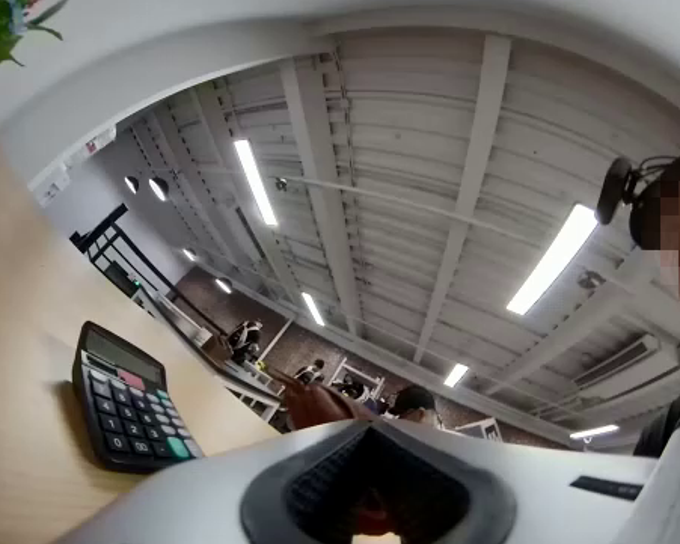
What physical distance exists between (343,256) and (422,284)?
129.2cm

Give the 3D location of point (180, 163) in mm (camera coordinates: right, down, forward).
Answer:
(-3288, -2292, 4120)

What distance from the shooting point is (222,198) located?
456.5 cm

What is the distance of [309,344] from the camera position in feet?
17.841

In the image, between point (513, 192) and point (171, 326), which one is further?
point (513, 192)

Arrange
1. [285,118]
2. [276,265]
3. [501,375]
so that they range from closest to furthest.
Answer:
[285,118] < [501,375] < [276,265]

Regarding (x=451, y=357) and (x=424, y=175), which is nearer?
(x=424, y=175)

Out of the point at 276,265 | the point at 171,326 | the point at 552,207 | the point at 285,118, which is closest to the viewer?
the point at 171,326

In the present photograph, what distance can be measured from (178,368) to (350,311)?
4.213 meters

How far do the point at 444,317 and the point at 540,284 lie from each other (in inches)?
82.82

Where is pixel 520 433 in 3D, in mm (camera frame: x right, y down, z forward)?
(4124, 3635, 3428)

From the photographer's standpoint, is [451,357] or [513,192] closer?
[513,192]

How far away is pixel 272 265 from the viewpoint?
16.120 ft

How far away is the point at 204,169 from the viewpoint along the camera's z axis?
4106 millimetres

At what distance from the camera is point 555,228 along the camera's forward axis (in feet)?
5.107

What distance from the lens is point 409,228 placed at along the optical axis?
8.743 ft

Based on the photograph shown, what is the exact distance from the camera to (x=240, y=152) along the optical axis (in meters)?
2.428

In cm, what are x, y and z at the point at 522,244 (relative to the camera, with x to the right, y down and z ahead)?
(181.9, -33.0, 188.8)

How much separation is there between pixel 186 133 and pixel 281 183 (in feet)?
10.087

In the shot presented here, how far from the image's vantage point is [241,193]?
382.9cm

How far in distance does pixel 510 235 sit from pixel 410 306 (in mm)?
2376

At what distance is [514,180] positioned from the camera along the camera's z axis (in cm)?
158.1

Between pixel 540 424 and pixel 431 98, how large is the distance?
6279 millimetres
